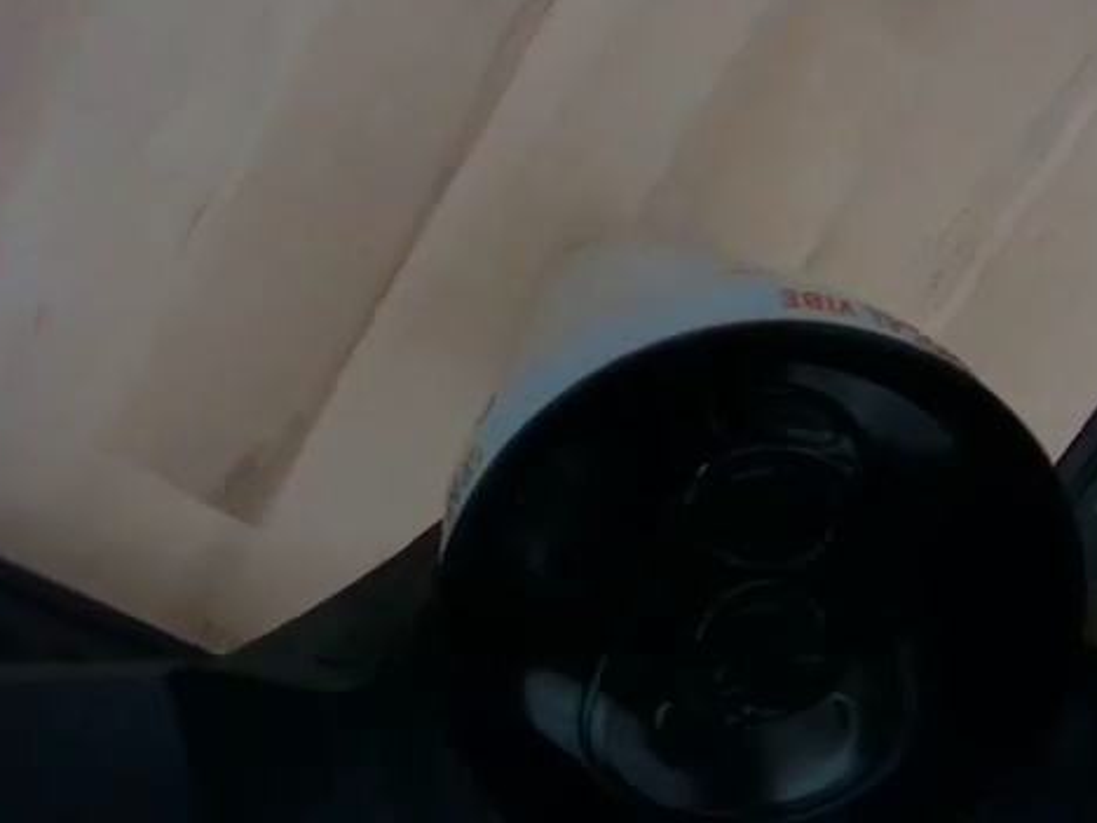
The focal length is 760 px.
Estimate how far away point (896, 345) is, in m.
0.063
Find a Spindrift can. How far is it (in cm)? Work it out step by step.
Location: (760, 589)
Edge pixels: (443, 534), (1073, 530)
Span in the image = √((1073 − 443)² + (534 − 530)²) = 630 px
True span ≈ 5.6 cm
Distance = focal length × true span ÷ span in the image = 760 × 5.6 ÷ 630 = 6.8 cm
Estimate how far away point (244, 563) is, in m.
0.224
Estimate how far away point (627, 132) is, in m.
0.202
